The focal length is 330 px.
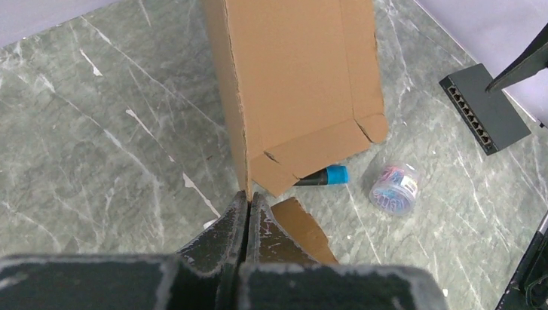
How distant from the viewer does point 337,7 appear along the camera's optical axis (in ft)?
1.423

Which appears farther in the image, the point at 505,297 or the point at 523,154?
the point at 523,154

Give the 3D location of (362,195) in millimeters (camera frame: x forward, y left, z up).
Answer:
(476, -129, -59)

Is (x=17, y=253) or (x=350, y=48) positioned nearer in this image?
(x=17, y=253)

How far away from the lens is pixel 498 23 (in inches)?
25.62

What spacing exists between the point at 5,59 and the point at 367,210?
1.703 feet

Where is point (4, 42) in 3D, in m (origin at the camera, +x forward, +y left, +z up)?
(0.403, 0.344, 0.143)

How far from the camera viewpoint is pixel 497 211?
1.770ft

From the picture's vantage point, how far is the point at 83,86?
41.6 cm

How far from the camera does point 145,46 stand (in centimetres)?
46.5

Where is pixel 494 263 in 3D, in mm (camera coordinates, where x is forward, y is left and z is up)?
(500, -339, -167)

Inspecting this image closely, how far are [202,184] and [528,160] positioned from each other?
23.43 inches

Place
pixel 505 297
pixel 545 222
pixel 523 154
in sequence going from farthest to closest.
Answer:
1. pixel 523 154
2. pixel 545 222
3. pixel 505 297

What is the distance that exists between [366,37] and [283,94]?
0.153m

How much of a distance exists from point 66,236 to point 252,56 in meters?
0.296

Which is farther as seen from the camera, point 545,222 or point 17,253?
point 545,222

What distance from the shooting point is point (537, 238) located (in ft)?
1.778

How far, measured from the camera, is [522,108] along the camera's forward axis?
0.667 metres

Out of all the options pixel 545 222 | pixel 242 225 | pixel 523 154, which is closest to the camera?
pixel 242 225

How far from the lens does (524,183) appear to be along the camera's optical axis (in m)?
0.580

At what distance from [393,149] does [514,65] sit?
215 millimetres

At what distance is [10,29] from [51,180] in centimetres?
20.7

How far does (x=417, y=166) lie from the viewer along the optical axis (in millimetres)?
525
